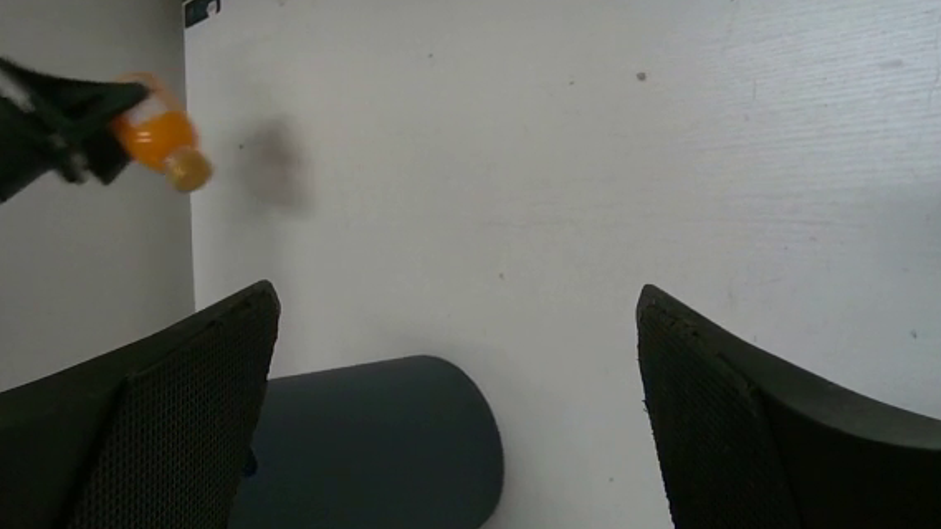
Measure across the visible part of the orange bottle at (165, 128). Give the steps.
Actual size: about 6.2 cm
Opposite edges: (130, 154), (185, 115)
Apparent size = sqrt((185 - 130)^2 + (154 - 115)^2) = 67 px
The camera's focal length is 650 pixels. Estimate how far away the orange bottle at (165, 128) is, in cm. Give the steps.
Depth = focal length * actual size / apparent size = 650 * 6.2 / 67 = 60.1 cm
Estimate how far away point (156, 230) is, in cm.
95.2
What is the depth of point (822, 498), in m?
0.068
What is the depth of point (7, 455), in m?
0.065
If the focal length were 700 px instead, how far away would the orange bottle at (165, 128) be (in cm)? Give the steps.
Depth = focal length * actual size / apparent size = 700 * 6.2 / 67 = 64.8 cm
